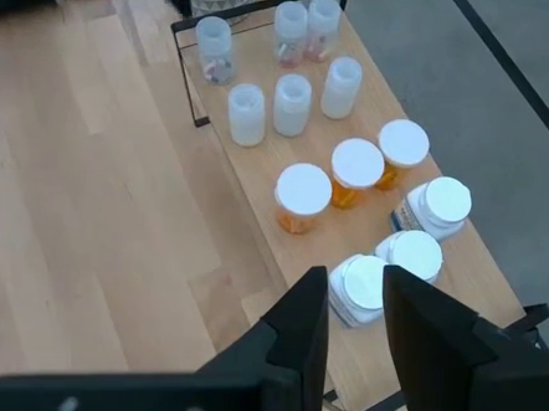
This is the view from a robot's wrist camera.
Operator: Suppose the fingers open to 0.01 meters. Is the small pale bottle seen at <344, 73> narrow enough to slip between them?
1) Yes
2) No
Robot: 2
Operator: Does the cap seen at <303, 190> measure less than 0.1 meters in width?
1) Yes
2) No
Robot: 1
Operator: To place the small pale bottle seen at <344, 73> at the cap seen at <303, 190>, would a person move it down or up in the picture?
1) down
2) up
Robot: 1
